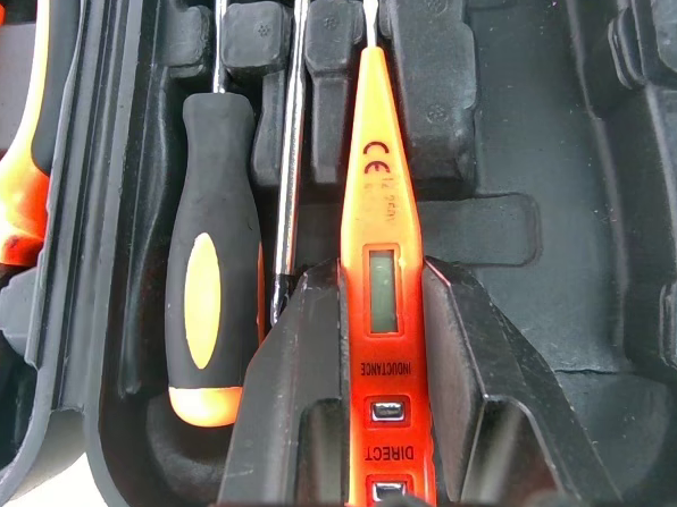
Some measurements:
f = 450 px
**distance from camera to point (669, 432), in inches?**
roughly 3.7 in

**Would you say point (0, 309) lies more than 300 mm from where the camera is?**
nope

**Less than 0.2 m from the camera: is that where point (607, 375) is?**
yep

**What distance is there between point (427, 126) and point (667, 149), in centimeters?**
roughly 5.0 cm

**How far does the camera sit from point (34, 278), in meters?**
roughly 0.112 m

